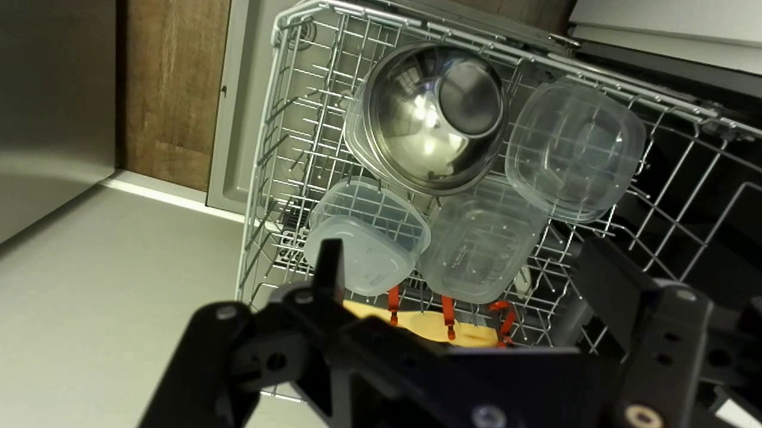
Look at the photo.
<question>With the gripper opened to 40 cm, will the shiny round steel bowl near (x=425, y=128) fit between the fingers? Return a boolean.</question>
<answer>true</answer>
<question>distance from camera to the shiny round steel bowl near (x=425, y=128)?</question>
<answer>48.8 cm</answer>
